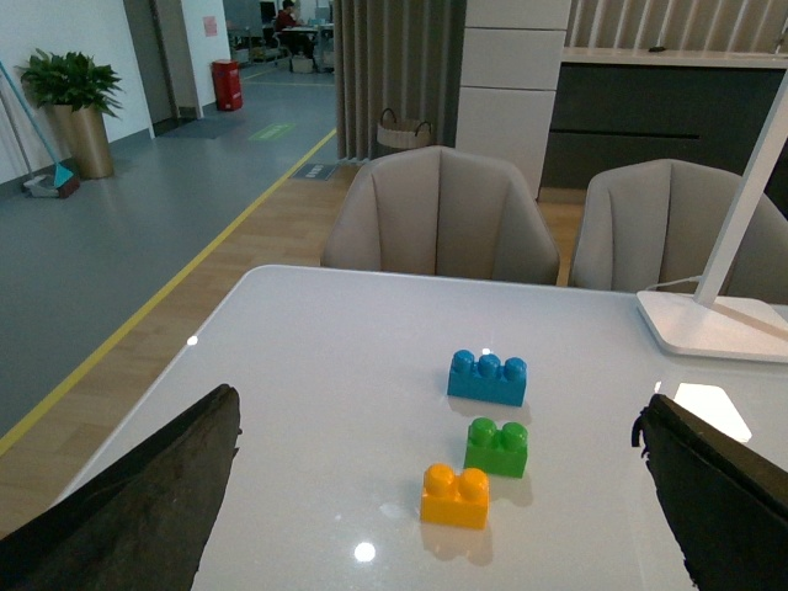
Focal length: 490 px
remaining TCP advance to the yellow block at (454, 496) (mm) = 224
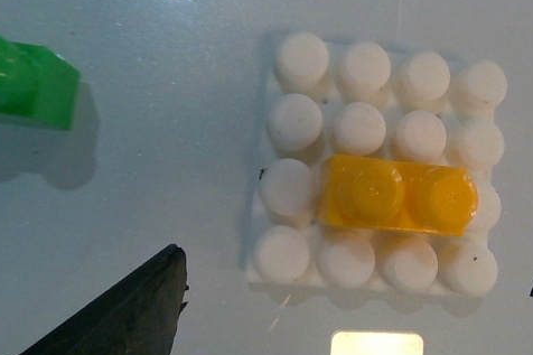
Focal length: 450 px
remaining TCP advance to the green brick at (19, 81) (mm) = 92
